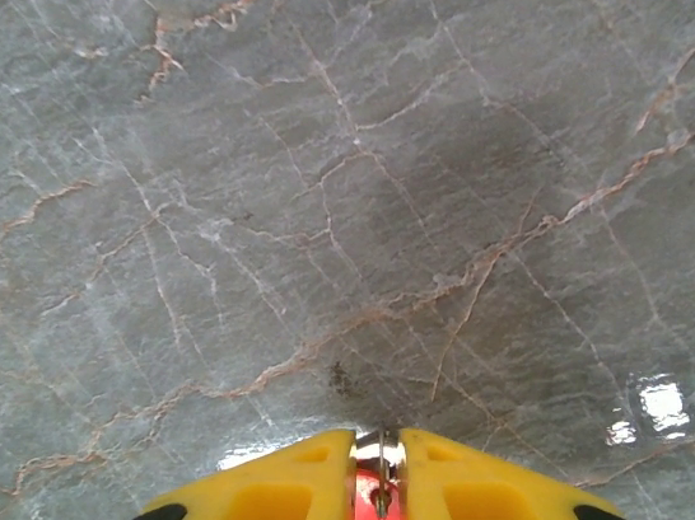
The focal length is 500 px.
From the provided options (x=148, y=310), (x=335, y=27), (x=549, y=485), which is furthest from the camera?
(x=148, y=310)

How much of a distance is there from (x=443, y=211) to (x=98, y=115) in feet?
0.24

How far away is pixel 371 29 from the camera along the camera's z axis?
0.09 metres

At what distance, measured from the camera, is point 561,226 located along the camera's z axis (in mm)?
86

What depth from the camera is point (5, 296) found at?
120 millimetres

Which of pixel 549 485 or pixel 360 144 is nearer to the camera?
pixel 549 485

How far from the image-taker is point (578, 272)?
0.09 m

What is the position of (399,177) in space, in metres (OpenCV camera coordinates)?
(0.010, -0.015, 0.092)

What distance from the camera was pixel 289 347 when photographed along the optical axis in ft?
0.34

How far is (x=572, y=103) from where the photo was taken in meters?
0.08

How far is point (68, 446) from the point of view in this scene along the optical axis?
0.407 feet

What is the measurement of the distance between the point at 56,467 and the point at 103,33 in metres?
0.10

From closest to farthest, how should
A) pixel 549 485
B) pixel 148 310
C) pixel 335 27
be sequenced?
1. pixel 549 485
2. pixel 335 27
3. pixel 148 310

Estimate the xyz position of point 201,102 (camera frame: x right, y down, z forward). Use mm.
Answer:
(-28, -31, 99)

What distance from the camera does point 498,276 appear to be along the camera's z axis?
91 mm

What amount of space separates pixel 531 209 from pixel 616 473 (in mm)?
54

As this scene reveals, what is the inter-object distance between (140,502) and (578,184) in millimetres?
121

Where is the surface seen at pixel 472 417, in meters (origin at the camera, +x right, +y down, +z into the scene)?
(0.025, 0.031, 0.097)

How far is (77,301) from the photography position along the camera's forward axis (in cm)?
11.5

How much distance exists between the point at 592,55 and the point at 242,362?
0.291ft

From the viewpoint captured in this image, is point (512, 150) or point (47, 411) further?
point (47, 411)
